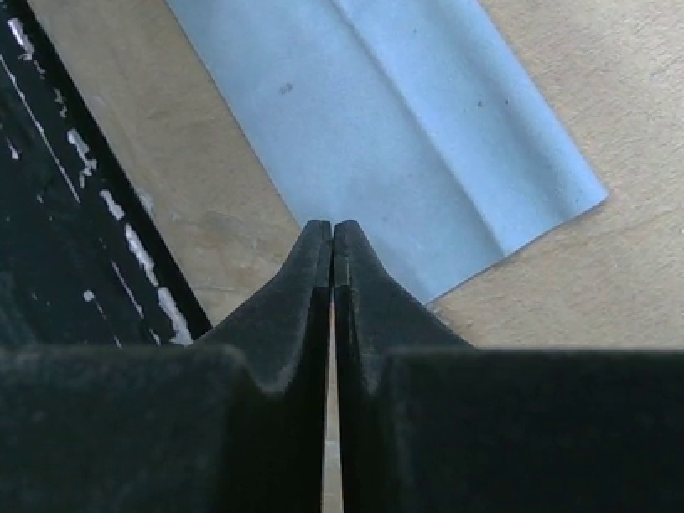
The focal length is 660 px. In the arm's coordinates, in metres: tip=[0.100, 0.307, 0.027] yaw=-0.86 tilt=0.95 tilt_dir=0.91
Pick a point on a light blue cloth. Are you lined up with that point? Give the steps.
Light blue cloth: at (388, 113)
Going straight down, the gripper lands at: (351, 229)
Offset right in the picture ≈ 0.011 m
Offset up in the picture ≈ 0.029 m
Picture right, in the arm's axes = (cos(yaw), sin(yaw)) = (cos(-0.86), sin(-0.86)) = (0.652, -0.758)
Picture up, in the arm's axes = (-sin(yaw), cos(yaw)) = (0.758, 0.652)
Move = offset right · picture right + offset up · picture up = 0.011 · (0.652, -0.758) + 0.029 · (0.758, 0.652) = (0.029, 0.011) m
New position = tip + move = (0.100, 0.307) + (0.029, 0.011) = (0.129, 0.318) m
Length of the move = √(0.029² + 0.011²) = 0.031 m
Lined up (within 0.02 m)? 0.031 ≥ 0.02, so no
